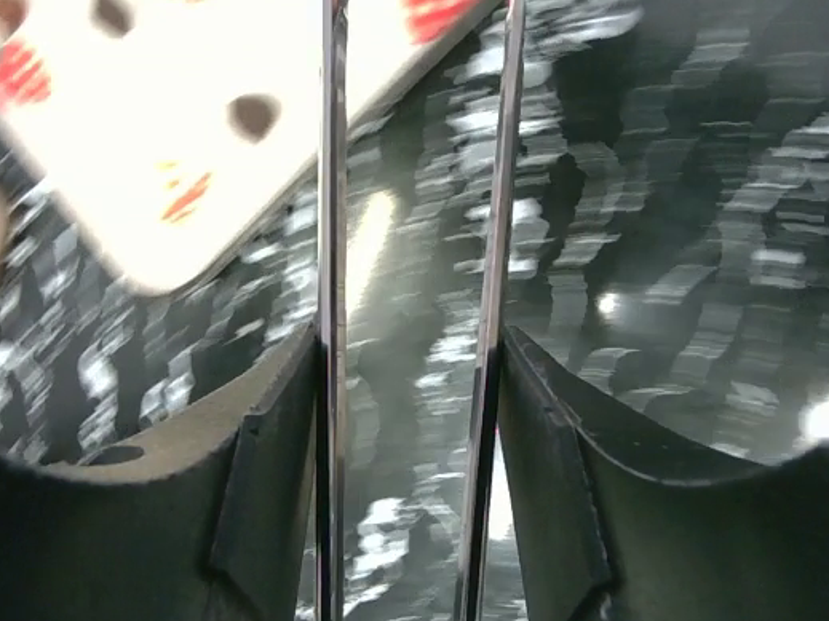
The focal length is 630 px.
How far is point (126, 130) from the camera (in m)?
0.393
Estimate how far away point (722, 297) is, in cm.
31.7
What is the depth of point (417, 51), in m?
0.340
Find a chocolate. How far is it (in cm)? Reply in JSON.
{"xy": [254, 114], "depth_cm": 37.0}
